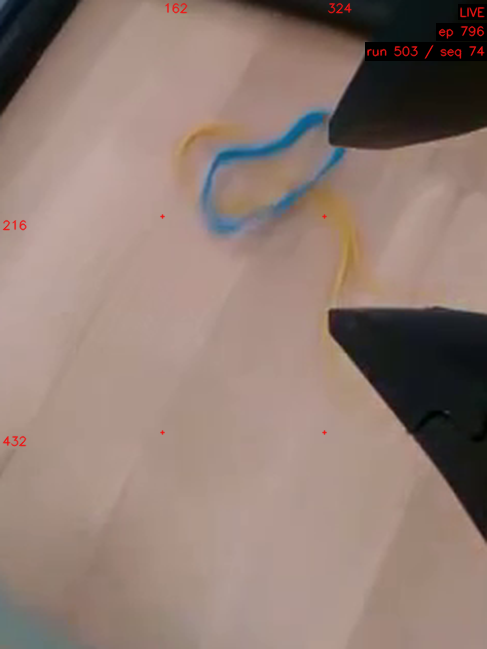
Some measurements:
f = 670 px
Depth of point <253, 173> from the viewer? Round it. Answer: 28 centimetres.
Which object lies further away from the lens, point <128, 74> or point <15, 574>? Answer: Point <128, 74>.
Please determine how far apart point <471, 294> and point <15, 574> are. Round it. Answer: 20 centimetres.
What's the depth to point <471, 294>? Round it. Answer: 25 centimetres.
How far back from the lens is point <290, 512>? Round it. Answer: 24 centimetres.
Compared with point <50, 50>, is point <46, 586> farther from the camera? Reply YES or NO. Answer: NO.
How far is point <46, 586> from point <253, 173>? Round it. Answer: 18 centimetres.
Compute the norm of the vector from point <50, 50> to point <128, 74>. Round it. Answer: 5 centimetres.
